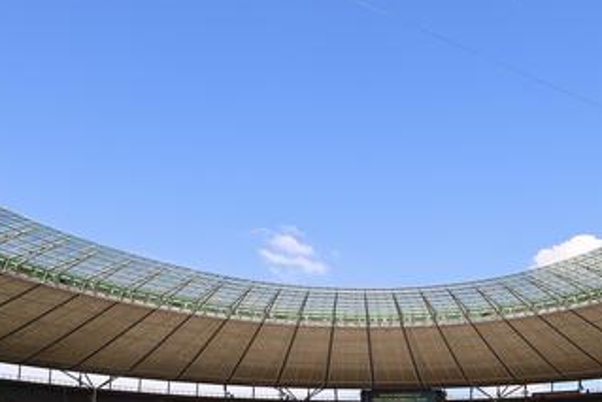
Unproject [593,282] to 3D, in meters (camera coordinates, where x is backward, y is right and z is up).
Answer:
(-66.72, 19.20, -5.33)

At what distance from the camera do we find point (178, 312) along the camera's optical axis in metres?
73.7

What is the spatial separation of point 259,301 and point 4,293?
57.1ft

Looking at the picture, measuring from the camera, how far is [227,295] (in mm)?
73150

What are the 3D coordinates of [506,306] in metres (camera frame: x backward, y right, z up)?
(-73.02, 14.69, -7.55)

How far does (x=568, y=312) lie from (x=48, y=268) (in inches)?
1382

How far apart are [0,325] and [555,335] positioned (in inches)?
1593

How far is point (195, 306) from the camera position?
242ft

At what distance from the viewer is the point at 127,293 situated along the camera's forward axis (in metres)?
70.3

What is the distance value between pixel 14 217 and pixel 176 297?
1626 centimetres

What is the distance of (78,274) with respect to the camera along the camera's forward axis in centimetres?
6688

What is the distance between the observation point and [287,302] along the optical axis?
75461 millimetres

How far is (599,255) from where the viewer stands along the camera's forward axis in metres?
63.0

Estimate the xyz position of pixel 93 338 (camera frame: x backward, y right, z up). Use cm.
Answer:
(-7920, -1551, -1036)

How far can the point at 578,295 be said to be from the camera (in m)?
69.1

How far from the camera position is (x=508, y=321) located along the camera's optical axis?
246ft
